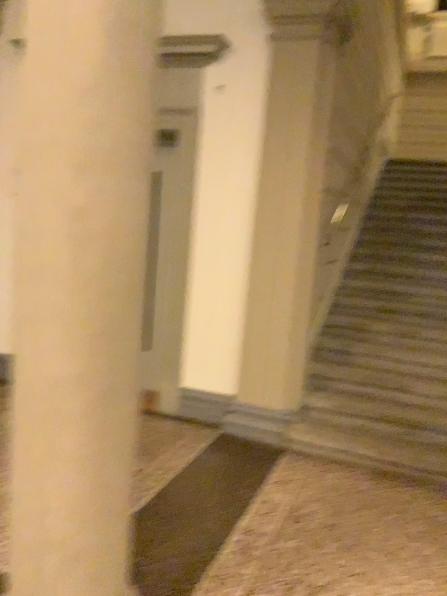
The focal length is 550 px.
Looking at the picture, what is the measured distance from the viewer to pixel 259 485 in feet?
10.8

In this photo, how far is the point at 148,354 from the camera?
4.34 meters

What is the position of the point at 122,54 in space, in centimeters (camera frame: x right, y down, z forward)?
(-27, -66, 149)

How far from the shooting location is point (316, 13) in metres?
3.64

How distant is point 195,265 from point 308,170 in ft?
3.50

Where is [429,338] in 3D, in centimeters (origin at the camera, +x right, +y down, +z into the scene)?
(178, 35, 473)

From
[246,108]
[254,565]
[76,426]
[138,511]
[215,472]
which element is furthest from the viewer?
[246,108]

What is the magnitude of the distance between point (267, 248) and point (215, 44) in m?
1.47

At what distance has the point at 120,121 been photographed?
1.50 metres

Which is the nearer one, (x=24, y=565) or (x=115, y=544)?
(x=24, y=565)

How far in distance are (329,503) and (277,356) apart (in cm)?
110

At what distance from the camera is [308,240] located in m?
3.92

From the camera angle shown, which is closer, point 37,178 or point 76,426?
point 37,178

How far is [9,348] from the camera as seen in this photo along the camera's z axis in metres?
1.51

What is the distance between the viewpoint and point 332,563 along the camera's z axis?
257 cm

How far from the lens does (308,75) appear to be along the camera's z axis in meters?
3.67

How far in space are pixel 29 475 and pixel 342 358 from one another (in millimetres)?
3454

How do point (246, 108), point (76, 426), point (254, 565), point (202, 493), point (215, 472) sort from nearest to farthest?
point (76, 426) → point (254, 565) → point (202, 493) → point (215, 472) → point (246, 108)

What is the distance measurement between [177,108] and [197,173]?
1.60 feet

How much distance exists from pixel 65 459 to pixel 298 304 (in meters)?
2.56

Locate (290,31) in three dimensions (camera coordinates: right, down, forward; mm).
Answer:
(444, -1763, 3645)

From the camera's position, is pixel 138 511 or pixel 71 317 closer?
pixel 71 317

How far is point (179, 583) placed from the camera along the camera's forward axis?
7.62 feet
